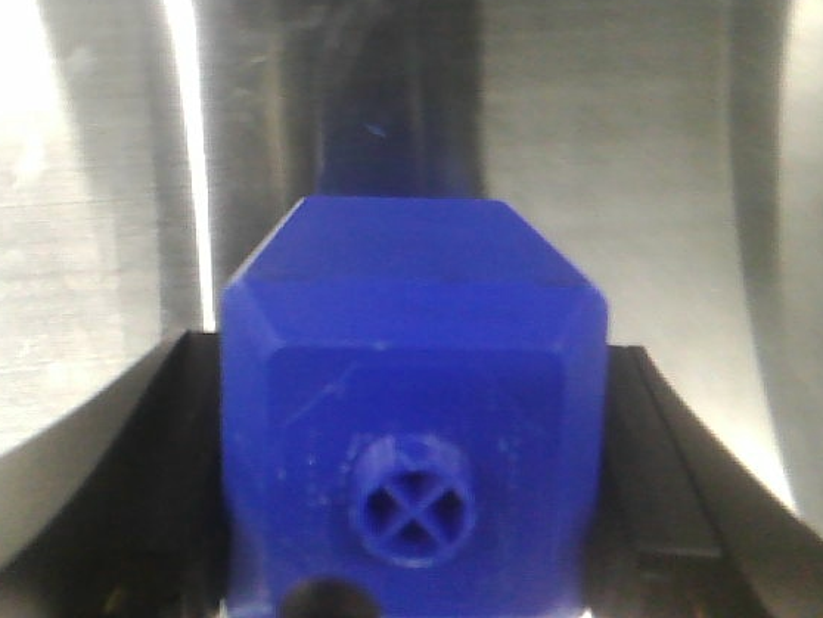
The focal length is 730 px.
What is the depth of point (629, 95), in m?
0.166
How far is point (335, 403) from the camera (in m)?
0.075
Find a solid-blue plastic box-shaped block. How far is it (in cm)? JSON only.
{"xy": [415, 351], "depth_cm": 7.4}
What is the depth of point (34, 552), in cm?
6.1
